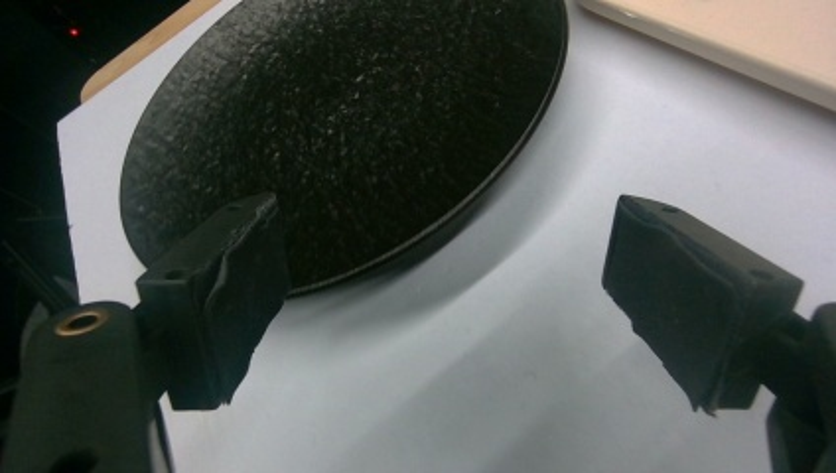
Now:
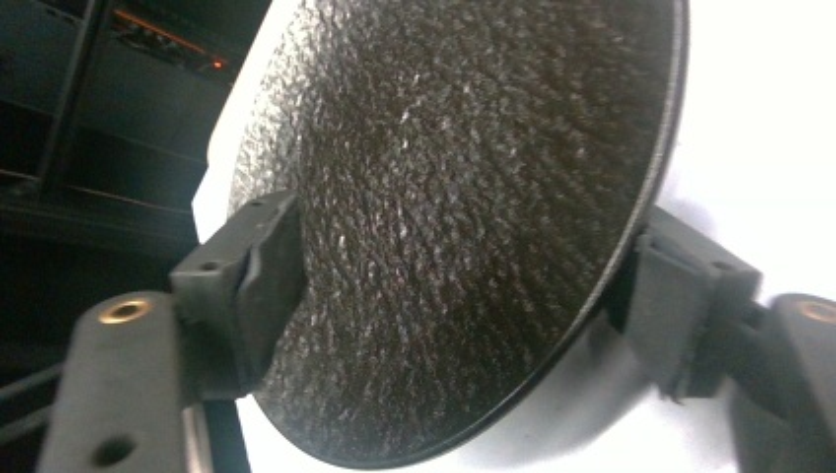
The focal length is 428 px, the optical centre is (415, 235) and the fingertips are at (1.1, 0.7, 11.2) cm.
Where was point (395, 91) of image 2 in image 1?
[354, 61]
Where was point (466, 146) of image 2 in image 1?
[409, 101]
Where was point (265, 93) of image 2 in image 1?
[217, 32]
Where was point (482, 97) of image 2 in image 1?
[428, 75]
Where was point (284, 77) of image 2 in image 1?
[243, 27]
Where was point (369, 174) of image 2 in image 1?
[317, 111]
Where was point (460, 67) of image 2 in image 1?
[414, 56]
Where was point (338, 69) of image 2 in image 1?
[300, 36]
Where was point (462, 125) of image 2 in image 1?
[409, 89]
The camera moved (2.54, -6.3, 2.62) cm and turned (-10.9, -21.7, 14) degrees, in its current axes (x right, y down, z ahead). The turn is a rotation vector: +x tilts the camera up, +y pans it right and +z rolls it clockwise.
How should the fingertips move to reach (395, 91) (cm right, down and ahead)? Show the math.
In image 1: (354, 61)
Lens distortion: small
With the camera's turn undone = (354, 61) rotated by (10.9, 21.7, -14) degrees = (463, -41)
Shift in y = -41 - 91 = -132 px
Pixels from centre = -41 - 235 = -276 px
Depth = (focal length * move down - pixels from centre * move ahead) / shift = (428 * (-6.3) - (-276) * 2.62) / (-132) = (-2696.4 - (-723.12)) / (-132) = -1973.28 / (-132) = 14.9 cm
Right of the camera = (x - centre x) * depth / focal length = (395 - 415) * 14.9 / 428 = -0.7 cm
Down from the camera = (y - centre y) * depth / focal length = (91 - 235) * 14.9 / 428 = -5.0 cm
Offset = (right, down, depth) - fingertips = (-0.7, -5.0, 14.9) - (1.1, 0.7, 11.2) = (-1.8, -5.7, 3.7) cm
Between the fingers? no
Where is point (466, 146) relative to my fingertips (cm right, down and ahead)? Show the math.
In image 1: (409, 101)
Lens distortion: small
With the camera's turn undone = (409, 101) rotated by (10.9, 21.7, -14) degrees = (534, -21)
Shift in y = -21 - 146 = -167 px
Pixels from centre = -21 - 235 = -256 px
Depth = (focal length * move down - pixels from centre * move ahead) / shift = (428 * (-6.3) - (-256) * 2.62) / (-167) = (-2696.4 - (-670.72)) / (-167) = -2025.68 / (-167) = 12.1 cm
Right of the camera = (x - centre x) * depth / focal length = (466 - 415) * 12.1 / 428 = 1.4 cm
Down from the camera = (y - centre y) * depth / focal length = (146 - 235) * 12.1 / 428 = -2.5 cm
Offset = (right, down, depth) - fingertips = (1.4, -2.5, 12.1) - (1.1, 0.7, 11.2) = (0.3, -3.2, 0.9) cm
Between the fingers? no
